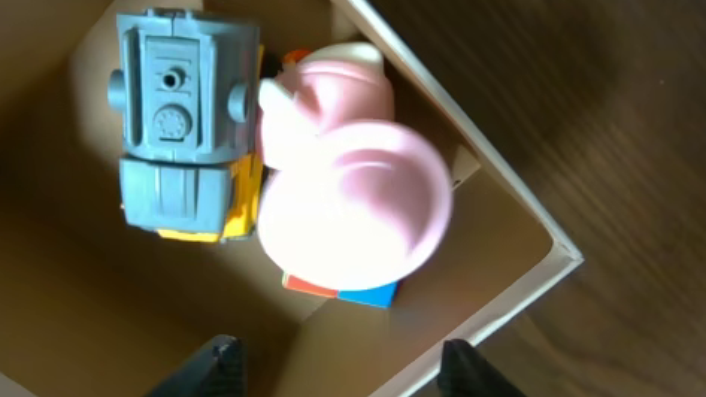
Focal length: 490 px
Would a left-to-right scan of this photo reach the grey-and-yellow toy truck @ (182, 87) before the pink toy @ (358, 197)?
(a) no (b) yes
(b) yes
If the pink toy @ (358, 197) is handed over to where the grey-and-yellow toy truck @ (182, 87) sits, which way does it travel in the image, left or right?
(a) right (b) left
(b) left
